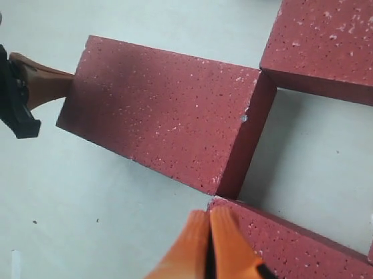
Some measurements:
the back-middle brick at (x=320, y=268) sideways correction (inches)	3 right
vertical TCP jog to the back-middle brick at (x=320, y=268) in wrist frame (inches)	4 down
